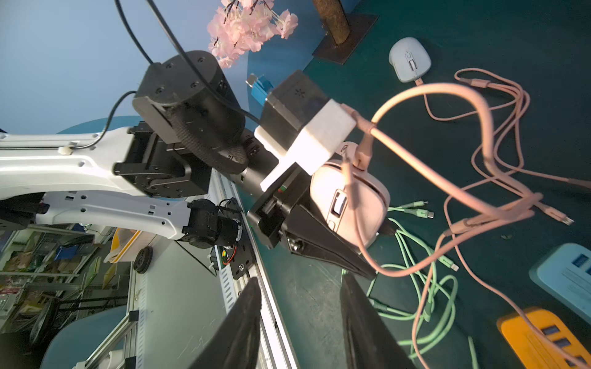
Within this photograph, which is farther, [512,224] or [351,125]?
[512,224]

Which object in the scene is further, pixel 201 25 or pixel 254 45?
pixel 201 25

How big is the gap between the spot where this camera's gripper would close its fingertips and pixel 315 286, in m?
0.32

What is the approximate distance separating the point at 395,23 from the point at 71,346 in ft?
6.20

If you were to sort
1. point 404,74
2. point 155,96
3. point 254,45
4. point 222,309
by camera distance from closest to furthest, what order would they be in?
point 155,96
point 404,74
point 254,45
point 222,309

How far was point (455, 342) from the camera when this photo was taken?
25.0cm

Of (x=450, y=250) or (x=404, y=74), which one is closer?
(x=450, y=250)

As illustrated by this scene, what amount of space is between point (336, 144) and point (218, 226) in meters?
0.45

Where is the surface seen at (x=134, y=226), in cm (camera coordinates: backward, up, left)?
(-38.1, -9.2, 29.8)

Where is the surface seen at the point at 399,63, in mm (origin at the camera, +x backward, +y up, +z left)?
(-417, 205, -207)

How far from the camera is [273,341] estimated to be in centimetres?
38.4

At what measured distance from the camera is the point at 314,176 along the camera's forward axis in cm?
15.9

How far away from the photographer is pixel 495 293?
247 mm

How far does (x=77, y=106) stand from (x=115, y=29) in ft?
0.68

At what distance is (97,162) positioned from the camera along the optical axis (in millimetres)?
228

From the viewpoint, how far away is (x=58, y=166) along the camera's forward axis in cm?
24.2

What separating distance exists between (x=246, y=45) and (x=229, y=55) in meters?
0.04

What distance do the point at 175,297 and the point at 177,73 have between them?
0.66m

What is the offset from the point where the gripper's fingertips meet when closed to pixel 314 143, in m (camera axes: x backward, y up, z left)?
(-0.012, 0.065, -0.009)

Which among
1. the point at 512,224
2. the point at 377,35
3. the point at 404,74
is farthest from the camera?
the point at 377,35

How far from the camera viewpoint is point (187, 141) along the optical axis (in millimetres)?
157

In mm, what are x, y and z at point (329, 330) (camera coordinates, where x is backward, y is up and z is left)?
(-335, -238, -55)

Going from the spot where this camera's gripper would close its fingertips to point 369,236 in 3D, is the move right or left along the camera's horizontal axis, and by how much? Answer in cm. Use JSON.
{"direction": "right", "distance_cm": 5.2}

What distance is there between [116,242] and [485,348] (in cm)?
114.9

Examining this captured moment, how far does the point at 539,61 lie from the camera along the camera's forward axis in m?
0.30

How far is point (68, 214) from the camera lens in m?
0.32

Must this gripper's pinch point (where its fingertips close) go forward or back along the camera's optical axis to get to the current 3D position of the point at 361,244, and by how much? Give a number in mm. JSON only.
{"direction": "forward", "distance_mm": 53}
